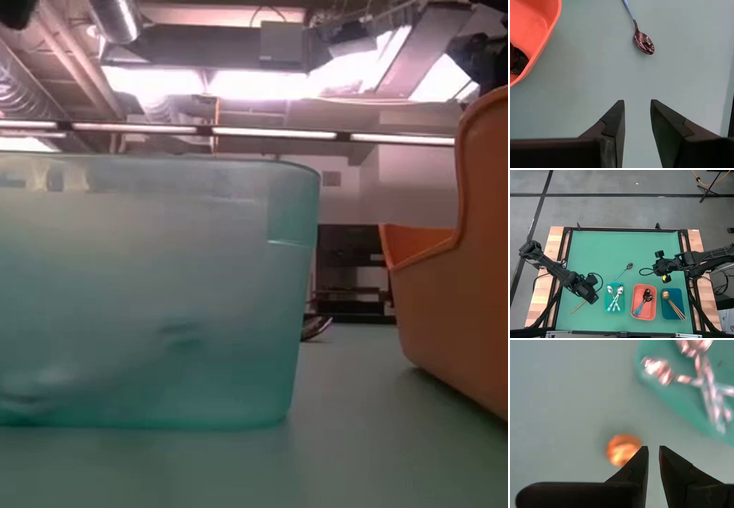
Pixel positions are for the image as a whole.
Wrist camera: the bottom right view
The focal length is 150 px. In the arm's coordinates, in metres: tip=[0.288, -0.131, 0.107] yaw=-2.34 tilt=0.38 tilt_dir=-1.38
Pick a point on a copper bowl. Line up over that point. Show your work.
Copper bowl: at (622, 448)
Going straight down, the gripper lands at: (627, 435)
Gap right in the picture ≈ -0.009 m
Gap up in the picture ≈ -0.018 m
Picture right, in the arm's axes = (cos(yaw), sin(yaw)) = (cos(-2.34), sin(-2.34)) = (-0.696, -0.718)
Picture up, in the arm's axes = (-sin(yaw), cos(yaw)) = (0.718, -0.696)
Move = gap right · picture right + gap up · picture up = -0.009 · (-0.696, -0.718) + (-0.018) · (0.718, -0.696) = (-0.007, 0.019) m
Target = tip + move = (0.288, -0.131) + (-0.007, 0.019) = (0.281, -0.112) m
Distance to move = √((-0.007)² + 0.019²) = 0.02025 m
Lined up before the move (within 0.02 m)? 0.02025 ≥ 0.02, so no
